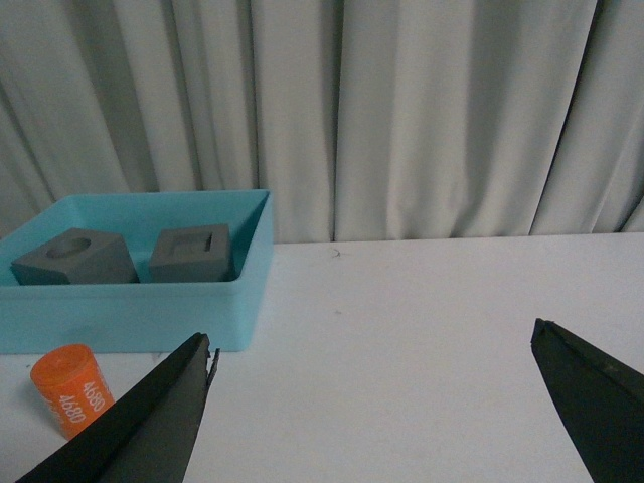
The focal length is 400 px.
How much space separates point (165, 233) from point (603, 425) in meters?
0.525

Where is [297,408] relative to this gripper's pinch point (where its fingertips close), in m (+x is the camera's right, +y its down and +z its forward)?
(-0.033, 0.140, 0.302)

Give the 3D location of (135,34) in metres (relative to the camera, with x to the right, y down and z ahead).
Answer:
(-0.225, -0.255, 0.477)

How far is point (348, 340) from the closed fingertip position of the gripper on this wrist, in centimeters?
39.1

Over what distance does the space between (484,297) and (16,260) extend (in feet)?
1.956

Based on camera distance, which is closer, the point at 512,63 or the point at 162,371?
the point at 162,371

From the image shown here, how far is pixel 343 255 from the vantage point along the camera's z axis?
64.3cm

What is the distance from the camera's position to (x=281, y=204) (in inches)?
24.58

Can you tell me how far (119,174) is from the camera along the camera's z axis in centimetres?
59.7

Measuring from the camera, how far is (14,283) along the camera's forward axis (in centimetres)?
49.5

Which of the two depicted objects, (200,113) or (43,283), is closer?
(43,283)

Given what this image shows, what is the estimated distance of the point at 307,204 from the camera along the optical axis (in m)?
0.632

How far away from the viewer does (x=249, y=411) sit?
0.400 metres

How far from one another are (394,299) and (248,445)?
0.268 meters

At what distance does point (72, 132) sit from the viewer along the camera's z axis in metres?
0.552

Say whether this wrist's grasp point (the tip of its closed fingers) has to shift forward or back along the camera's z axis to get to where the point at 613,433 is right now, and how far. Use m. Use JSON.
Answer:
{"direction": "back", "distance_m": 0.024}

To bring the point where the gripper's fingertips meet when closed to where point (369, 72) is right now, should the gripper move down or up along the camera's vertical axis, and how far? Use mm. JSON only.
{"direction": "up", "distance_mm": 244}

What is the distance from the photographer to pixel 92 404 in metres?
0.355

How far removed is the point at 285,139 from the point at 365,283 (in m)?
0.234

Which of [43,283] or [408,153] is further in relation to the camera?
[408,153]

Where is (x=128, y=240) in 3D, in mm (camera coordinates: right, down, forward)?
(-310, -8, 636)

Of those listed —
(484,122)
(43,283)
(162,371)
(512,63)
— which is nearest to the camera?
(162,371)

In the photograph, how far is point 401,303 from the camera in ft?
1.759

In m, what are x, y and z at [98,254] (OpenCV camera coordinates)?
(-0.277, 0.010, 0.491)

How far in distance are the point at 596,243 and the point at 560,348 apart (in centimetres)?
68.7

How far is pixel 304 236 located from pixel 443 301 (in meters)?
0.249

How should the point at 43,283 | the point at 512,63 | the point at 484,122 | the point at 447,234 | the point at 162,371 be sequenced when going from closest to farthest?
the point at 162,371, the point at 43,283, the point at 512,63, the point at 484,122, the point at 447,234
